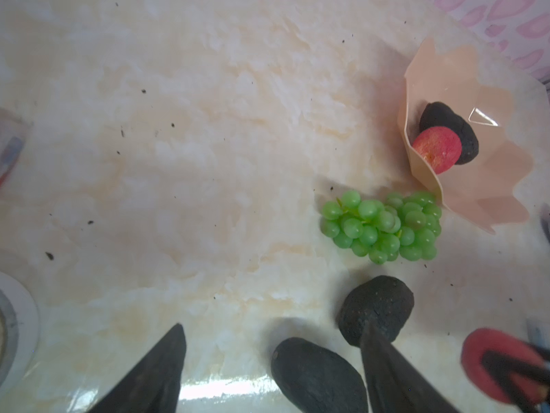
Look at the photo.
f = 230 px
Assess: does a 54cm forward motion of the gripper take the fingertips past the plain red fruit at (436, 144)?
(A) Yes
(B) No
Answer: (A)
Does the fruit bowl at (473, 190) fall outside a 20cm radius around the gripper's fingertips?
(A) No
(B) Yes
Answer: (B)
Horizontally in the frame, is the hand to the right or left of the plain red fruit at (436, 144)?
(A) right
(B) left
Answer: (B)
